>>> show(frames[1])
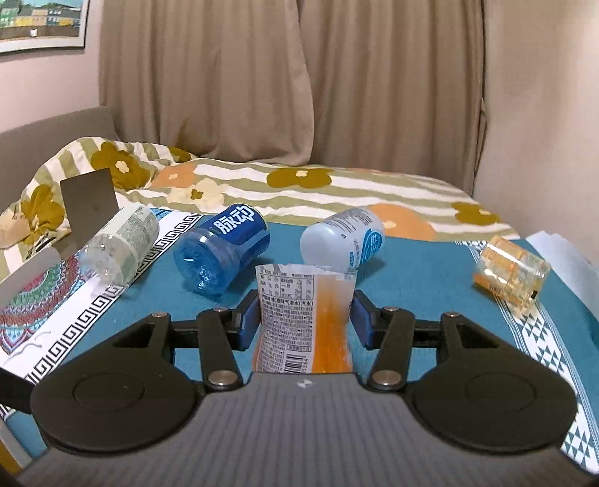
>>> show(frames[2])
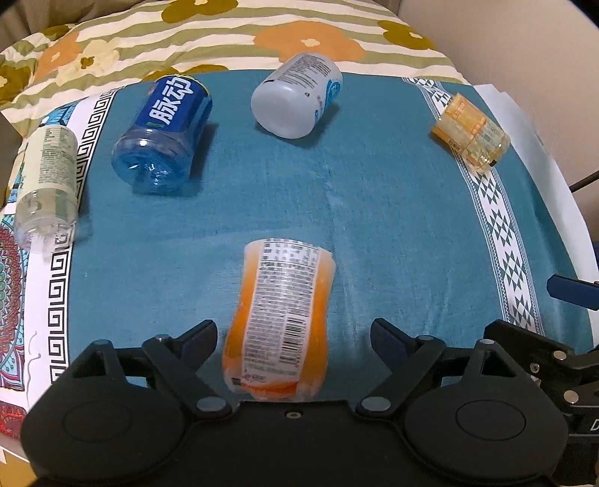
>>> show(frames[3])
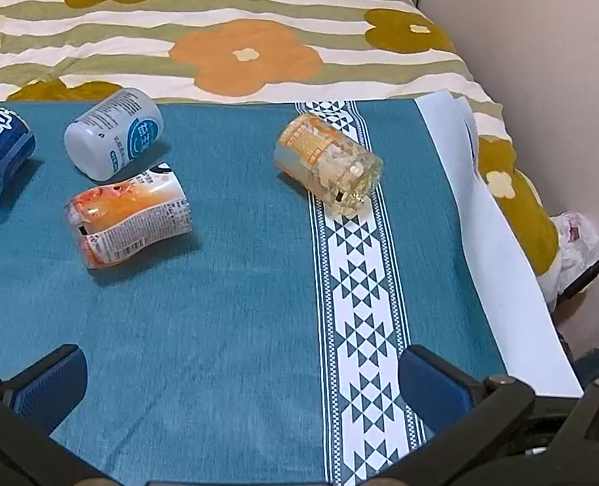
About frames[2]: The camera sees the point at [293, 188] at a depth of 226 millimeters.
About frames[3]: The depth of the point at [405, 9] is 1127 millimeters.
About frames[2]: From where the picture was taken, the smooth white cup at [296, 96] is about 190 millimeters away.
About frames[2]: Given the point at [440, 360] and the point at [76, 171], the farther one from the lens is the point at [76, 171].
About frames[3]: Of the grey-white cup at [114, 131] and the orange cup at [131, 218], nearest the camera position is the orange cup.
